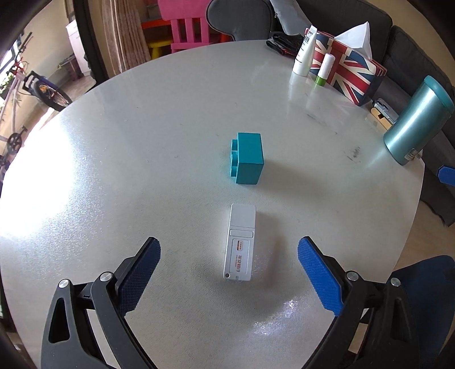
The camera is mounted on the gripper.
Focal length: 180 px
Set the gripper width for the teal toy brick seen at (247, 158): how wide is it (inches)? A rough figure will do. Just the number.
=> 1
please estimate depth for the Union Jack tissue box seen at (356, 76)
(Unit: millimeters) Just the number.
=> 195
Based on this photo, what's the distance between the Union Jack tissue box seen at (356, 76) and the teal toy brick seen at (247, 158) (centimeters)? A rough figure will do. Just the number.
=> 29
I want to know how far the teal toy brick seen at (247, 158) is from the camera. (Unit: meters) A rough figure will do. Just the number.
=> 0.13
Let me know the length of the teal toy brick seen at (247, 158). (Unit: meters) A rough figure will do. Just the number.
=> 0.04
